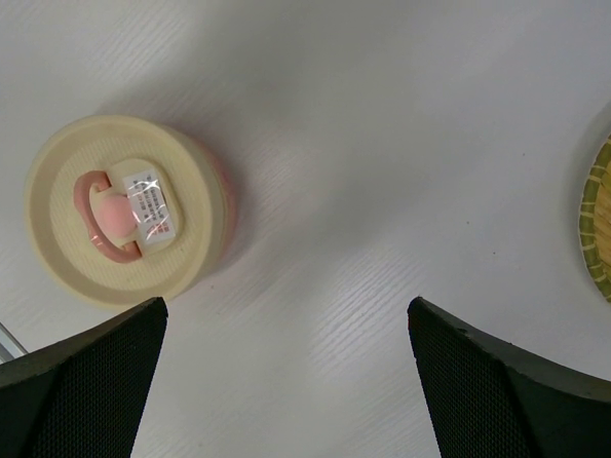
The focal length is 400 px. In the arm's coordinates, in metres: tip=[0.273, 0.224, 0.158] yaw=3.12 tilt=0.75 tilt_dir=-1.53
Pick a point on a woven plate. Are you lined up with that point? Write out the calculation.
Woven plate: at (605, 221)
Spot straight below the gripper: (299, 252)
Offset right in the image: about 0.199 m
Offset up in the image: about 0.027 m
Image right, in the arm's axes = (cos(yaw), sin(yaw)) = (cos(3.12), sin(3.12)) = (-1.000, 0.022)
Image up, in the arm's axes = (-sin(yaw), cos(yaw)) = (-0.022, -1.000)
Move = offset right * image right + offset up * image up = 0.199 * (-1.000, 0.022) + 0.027 * (-0.022, -1.000) = (-0.200, -0.023) m
Target = tip + move = (0.273, 0.224) + (-0.200, -0.023) = (0.073, 0.201) m
Length of the move = sqrt((-0.200)^2 + (-0.023)^2) = 0.201 m
Lined up (within 0.02 m)? 0.201 >= 0.02, so no
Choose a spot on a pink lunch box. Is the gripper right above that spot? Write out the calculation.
Pink lunch box: at (64, 225)
Spot straight below the gripper: (299, 252)
Offset right in the image: about -0.140 m
Offset up in the image: about 0.022 m
Image right, in the arm's axes = (cos(yaw), sin(yaw)) = (cos(3.12), sin(3.12)) = (-1.000, 0.022)
Image up, in the arm's axes = (-sin(yaw), cos(yaw)) = (-0.022, -1.000)
Move = offset right * image right + offset up * image up = -0.140 * (-1.000, 0.022) + 0.022 * (-0.022, -1.000) = (0.140, -0.025) m
Target = tip + move = (0.273, 0.224) + (0.140, -0.025) = (0.413, 0.199) m
Length of the move = sqrt(0.140^2 + (-0.025)^2) = 0.142 m
Lined up (within 0.02 m)? 0.142 >= 0.02, so no
